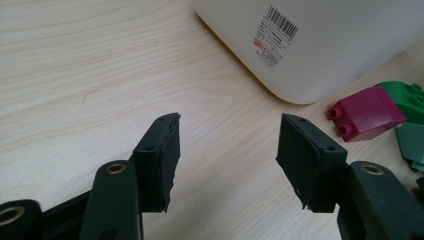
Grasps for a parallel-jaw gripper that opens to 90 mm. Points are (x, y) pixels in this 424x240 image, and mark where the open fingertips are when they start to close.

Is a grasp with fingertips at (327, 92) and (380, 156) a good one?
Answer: Yes

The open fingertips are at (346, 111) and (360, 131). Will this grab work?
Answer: No

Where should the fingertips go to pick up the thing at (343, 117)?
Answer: [[342, 88], [376, 162]]

